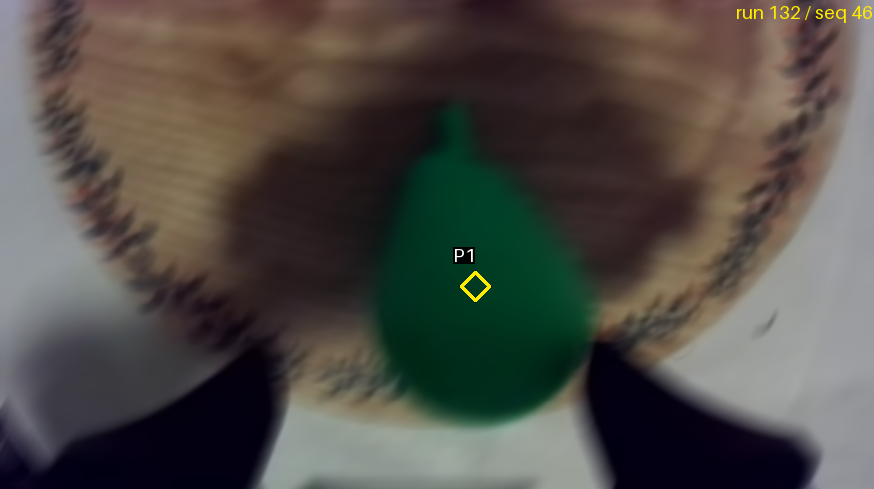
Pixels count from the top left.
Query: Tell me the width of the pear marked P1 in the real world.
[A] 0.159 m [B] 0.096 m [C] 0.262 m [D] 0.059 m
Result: D
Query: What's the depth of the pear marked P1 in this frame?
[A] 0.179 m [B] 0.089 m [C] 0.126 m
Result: C
